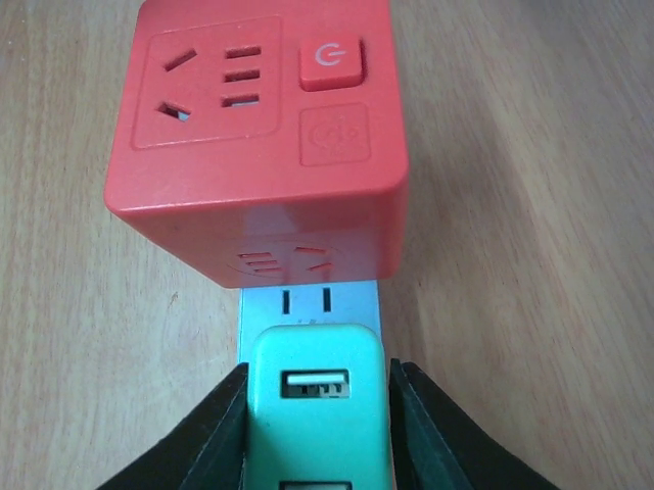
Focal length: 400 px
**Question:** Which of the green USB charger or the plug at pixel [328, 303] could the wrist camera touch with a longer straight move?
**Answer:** the plug

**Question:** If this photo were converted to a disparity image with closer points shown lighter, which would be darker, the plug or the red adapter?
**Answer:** the plug

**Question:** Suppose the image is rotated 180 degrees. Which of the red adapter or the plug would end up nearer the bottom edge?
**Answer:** the red adapter

